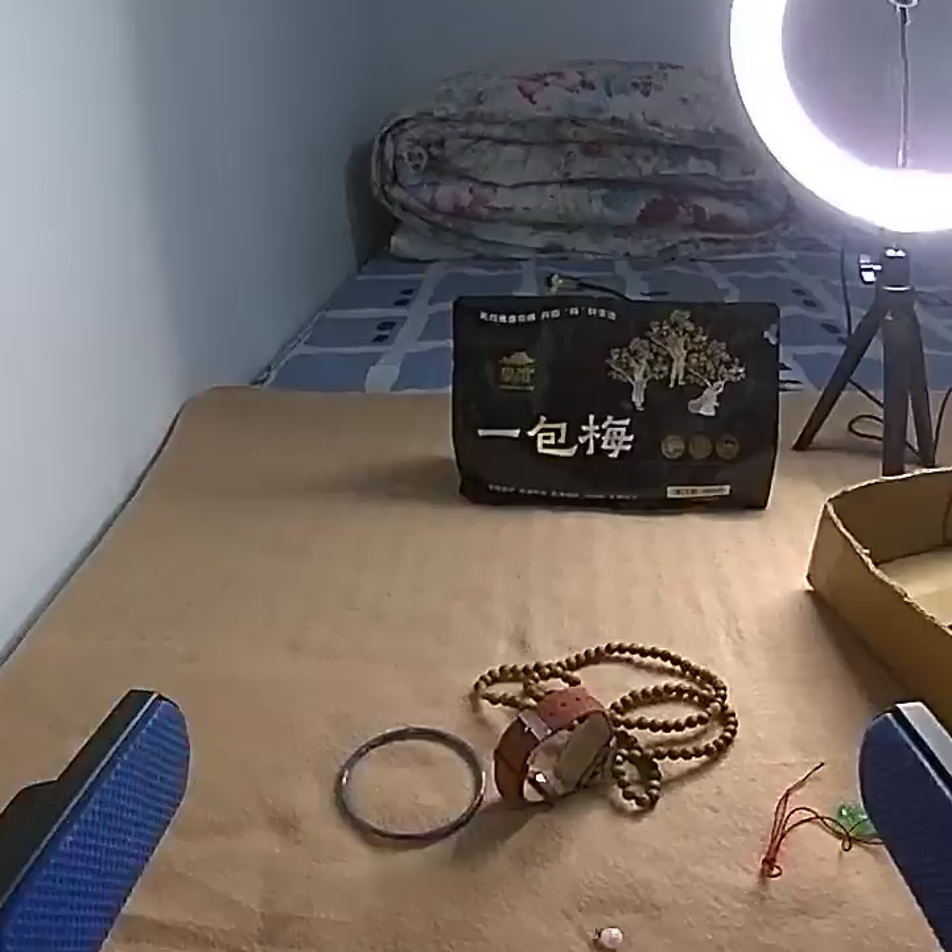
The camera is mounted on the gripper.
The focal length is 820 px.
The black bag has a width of 15 cm.
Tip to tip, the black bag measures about 23 cm.
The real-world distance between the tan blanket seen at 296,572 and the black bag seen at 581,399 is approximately 23 cm.
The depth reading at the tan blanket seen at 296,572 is 52 cm.
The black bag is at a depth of 58 cm.
